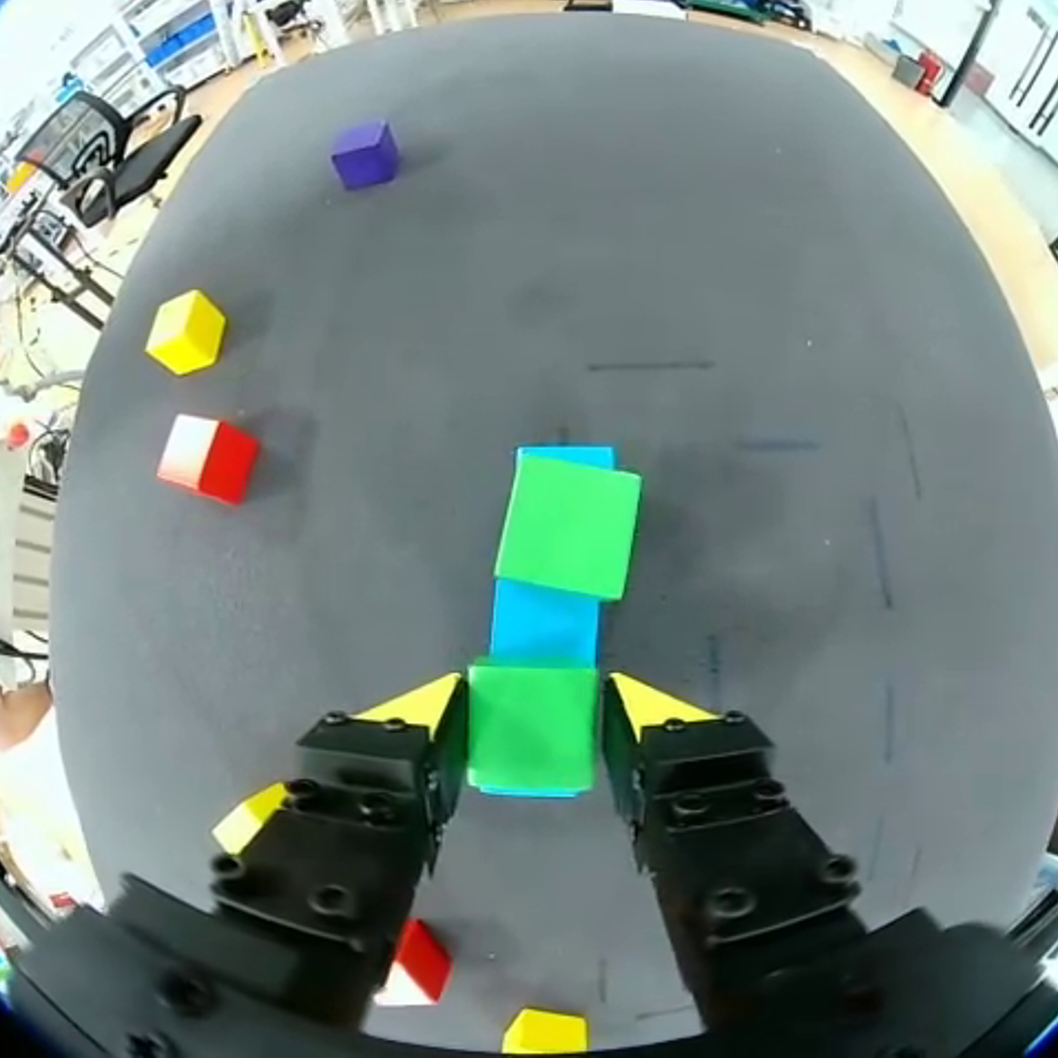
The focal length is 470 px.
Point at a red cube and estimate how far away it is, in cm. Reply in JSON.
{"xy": [211, 454], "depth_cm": 14.8}
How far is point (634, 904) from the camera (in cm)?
13.2
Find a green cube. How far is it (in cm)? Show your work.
Location: (569, 525)
Edge pixels: (508, 513), (632, 539)
Size in pixels = √((632 − 508)² + (539 − 513)²) = 127 px
Physical size ≈ 2.9 cm
Depth = focal length × physical size / size in pixels = 470 × 2.9 / 127 = 10.7 cm
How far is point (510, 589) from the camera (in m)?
0.132
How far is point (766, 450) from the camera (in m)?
0.170
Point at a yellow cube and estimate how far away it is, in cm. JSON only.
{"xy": [187, 337], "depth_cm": 16.3}
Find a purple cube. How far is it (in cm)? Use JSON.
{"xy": [364, 156], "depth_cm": 18.9}
